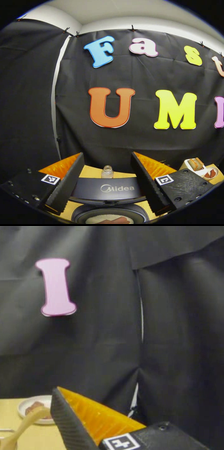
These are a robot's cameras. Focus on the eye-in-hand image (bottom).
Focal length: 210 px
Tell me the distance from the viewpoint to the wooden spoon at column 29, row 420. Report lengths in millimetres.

approximately 332mm

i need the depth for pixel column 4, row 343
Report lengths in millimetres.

approximately 825mm

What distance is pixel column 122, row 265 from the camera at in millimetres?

approximately 1110mm

